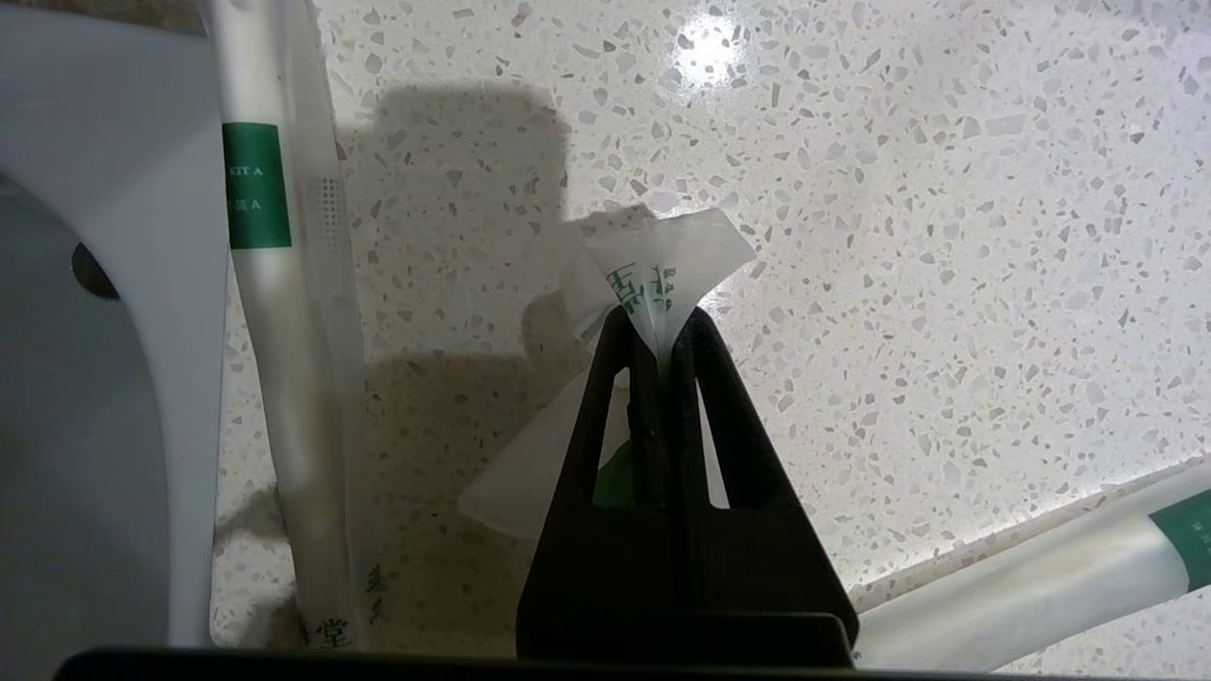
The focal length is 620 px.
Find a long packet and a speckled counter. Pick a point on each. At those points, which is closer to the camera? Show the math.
Long packet: at (284, 378), depth ≈ 15.2 cm
Speckled counter: at (945, 283), depth ≈ 18.0 cm
Depths: 15.2 < 18.0
Answer: long packet
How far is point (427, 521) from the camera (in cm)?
18.4
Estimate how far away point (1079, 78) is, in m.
0.172
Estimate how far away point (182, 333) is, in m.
0.384
